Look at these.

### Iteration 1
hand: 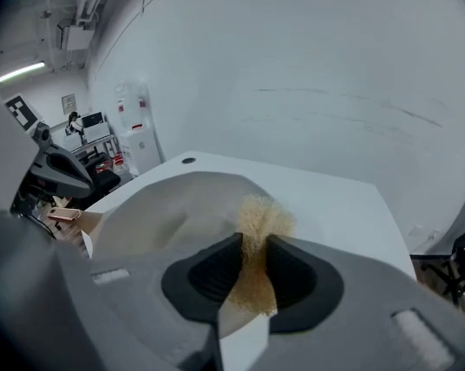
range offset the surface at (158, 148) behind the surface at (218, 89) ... 59.5 centimetres
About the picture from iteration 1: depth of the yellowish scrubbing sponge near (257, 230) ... 11.7 centimetres
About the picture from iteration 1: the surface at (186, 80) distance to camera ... 72.3 centimetres

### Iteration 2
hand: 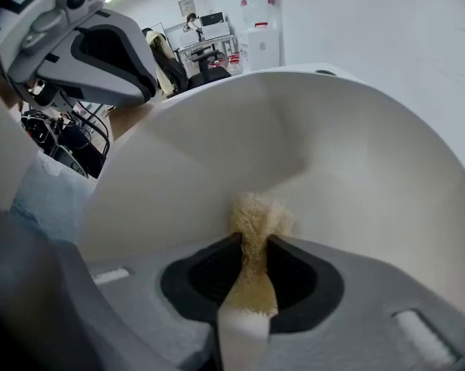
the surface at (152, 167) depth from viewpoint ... 11.4 centimetres
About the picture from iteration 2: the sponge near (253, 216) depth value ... 12.6 centimetres
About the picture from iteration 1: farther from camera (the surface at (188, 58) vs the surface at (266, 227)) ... the surface at (188, 58)
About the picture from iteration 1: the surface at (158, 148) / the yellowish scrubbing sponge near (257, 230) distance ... 143.6 centimetres
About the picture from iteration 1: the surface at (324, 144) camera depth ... 53.7 centimetres
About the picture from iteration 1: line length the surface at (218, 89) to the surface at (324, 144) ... 66.4 centimetres
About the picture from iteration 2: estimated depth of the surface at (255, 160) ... 14.5 centimetres
